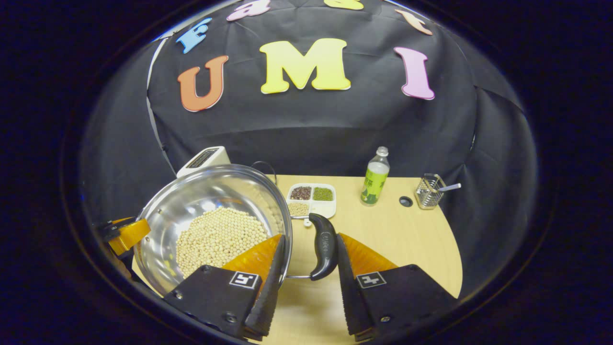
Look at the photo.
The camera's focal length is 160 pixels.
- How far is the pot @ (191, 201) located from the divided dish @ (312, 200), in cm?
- ~35.2 centimeters
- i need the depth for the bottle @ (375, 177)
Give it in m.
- ~0.393 meters
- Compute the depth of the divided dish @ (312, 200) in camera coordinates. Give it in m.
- ~0.488 meters
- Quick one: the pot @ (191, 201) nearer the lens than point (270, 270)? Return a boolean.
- false
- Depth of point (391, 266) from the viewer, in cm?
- ~7.5 centimeters
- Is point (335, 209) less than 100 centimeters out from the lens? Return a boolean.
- true
